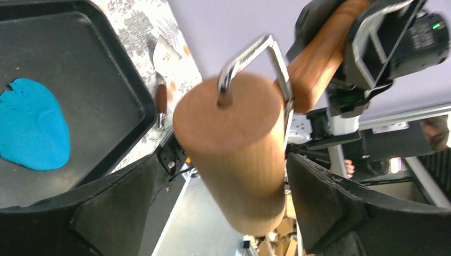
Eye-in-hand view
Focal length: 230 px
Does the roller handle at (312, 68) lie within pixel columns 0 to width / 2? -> no
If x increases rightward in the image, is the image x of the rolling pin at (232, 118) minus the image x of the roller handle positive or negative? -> negative
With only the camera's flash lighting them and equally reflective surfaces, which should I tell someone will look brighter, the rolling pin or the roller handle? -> the rolling pin
